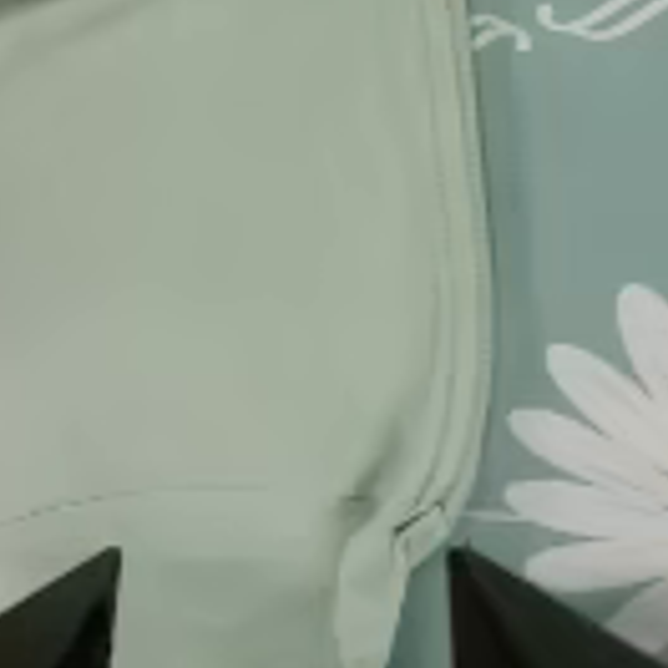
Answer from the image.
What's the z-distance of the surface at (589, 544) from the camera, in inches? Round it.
Approx. 12 inches
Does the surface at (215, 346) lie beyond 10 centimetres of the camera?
Yes
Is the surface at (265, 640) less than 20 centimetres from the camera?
No
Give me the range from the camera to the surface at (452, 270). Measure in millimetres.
Approx. 277 millimetres
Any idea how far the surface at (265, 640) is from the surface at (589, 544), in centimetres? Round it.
Approx. 10 centimetres
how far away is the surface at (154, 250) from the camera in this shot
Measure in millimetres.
Approx. 313 millimetres
